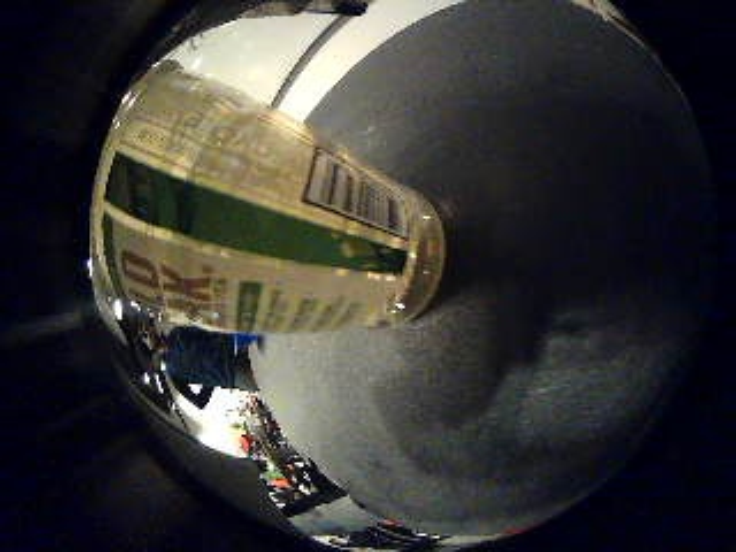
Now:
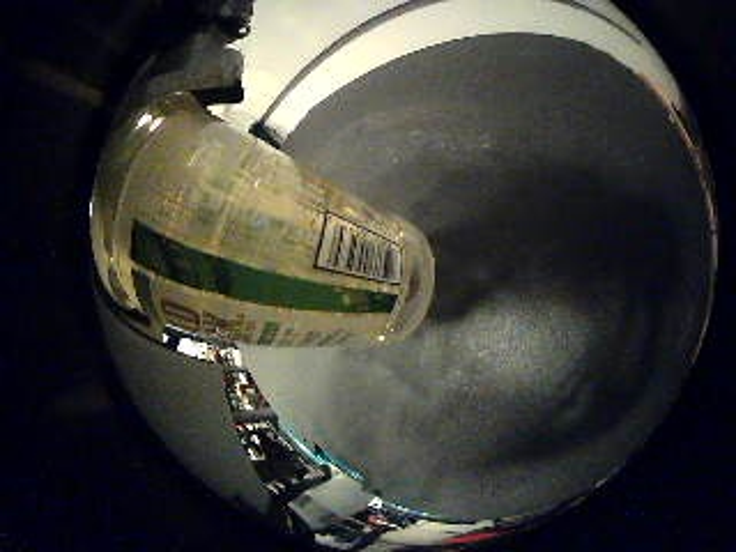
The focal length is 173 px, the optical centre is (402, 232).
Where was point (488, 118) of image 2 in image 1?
[386, 99]
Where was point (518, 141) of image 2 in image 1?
[408, 104]
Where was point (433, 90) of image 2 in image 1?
[352, 98]
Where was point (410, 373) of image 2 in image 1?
[333, 379]
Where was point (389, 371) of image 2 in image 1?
[321, 377]
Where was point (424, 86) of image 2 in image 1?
[347, 97]
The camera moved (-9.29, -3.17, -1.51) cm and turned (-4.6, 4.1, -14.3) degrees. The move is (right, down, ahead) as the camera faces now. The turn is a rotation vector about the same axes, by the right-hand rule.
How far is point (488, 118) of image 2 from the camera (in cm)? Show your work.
Match in image 1: (386, 99)
Lens distortion: too large to triangulate
Depth ≈ 16.9 cm
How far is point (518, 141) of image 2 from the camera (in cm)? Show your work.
Match in image 1: (408, 104)
Lens distortion: too large to triangulate
Depth ≈ 14.3 cm
